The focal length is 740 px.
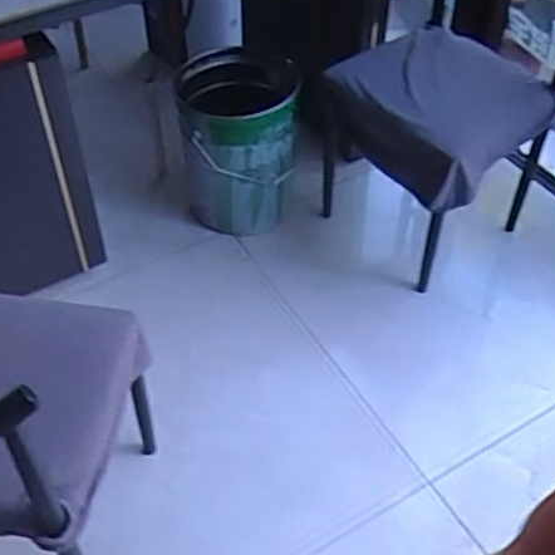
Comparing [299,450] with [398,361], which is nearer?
[299,450]

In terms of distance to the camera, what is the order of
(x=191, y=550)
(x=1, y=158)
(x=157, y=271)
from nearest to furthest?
(x=191, y=550), (x=1, y=158), (x=157, y=271)

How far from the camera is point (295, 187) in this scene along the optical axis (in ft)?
6.158

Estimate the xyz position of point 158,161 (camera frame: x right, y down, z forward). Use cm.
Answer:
(-32.7, -32.0, 202.3)

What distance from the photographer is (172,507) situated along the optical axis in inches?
55.97

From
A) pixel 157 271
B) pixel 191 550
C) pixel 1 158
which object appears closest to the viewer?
pixel 191 550

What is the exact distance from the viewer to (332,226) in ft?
6.305

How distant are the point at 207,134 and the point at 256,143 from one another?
0.114 meters

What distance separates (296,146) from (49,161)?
61.0 cm

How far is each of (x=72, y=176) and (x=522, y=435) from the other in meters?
1.111

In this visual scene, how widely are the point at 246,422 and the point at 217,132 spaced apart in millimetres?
635

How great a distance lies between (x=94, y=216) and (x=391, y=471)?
0.877 meters

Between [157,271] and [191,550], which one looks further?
[157,271]

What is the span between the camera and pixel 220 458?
1482 millimetres

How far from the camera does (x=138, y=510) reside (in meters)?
1.407

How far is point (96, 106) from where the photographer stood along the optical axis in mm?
1814

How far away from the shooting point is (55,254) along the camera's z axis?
169.4 cm

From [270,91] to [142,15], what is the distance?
0.763 meters

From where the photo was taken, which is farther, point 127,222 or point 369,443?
point 127,222

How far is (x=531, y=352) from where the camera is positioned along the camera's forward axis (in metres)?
1.702

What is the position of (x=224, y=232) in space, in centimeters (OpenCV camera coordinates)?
(-13.7, -11.5, 189.5)

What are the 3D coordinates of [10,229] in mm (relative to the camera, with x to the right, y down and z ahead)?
(-587, -106, 1612)

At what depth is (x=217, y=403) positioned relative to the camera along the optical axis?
1557 millimetres
